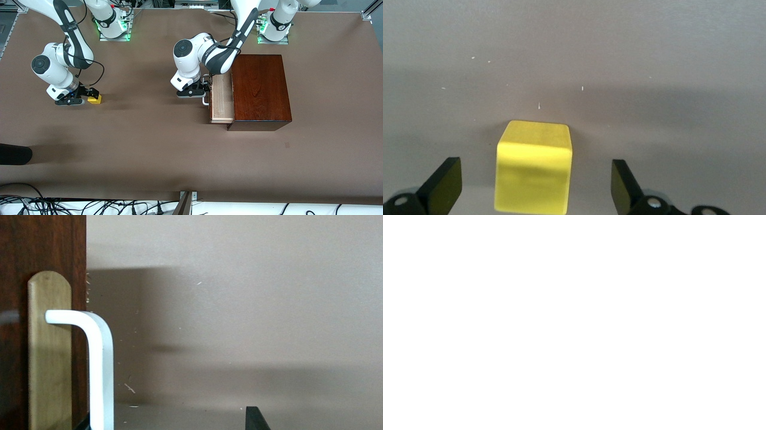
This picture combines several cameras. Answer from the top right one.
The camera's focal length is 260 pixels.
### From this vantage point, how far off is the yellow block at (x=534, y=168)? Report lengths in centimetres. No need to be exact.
16 cm

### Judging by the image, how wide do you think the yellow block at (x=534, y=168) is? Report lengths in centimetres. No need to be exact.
5 cm

